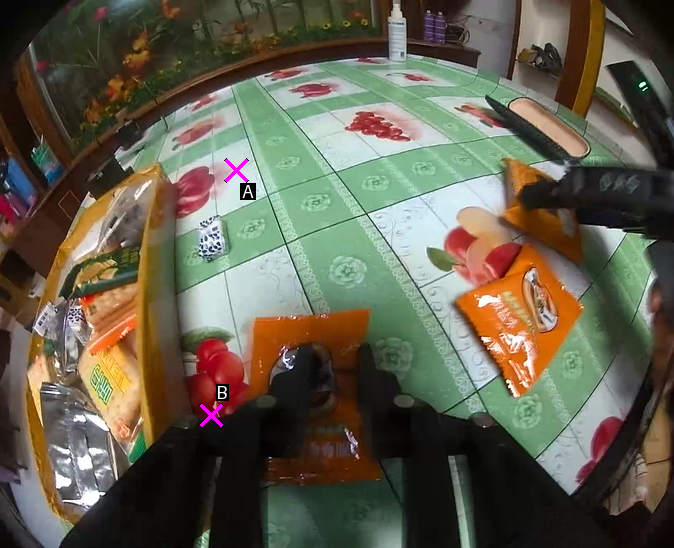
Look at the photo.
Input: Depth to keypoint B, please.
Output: Around 11.8 centimeters.
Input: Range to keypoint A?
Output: Around 23.0 centimeters.
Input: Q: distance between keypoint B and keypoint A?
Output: Around 22.0 centimeters.
